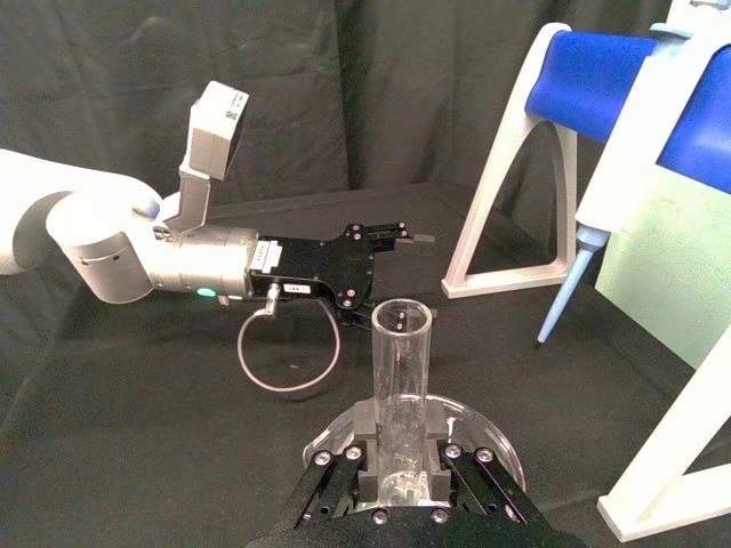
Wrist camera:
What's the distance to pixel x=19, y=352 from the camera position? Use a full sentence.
The depth at pixel x=19, y=352 is 905mm.
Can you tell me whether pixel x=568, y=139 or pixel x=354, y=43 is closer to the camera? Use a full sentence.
From the camera's viewpoint, the closer of pixel x=568, y=139 and pixel x=354, y=43 is pixel x=568, y=139.
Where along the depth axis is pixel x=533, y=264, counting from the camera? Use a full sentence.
Measured from the camera, pixel x=533, y=264 is 578mm away.
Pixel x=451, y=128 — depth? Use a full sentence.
Pixel x=451, y=128 is at a depth of 764mm.
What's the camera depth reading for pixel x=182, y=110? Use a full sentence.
In camera coordinates, pixel x=182, y=110 has a depth of 680mm.
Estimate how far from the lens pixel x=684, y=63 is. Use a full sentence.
From the lens, pixel x=684, y=63 is about 245mm away.
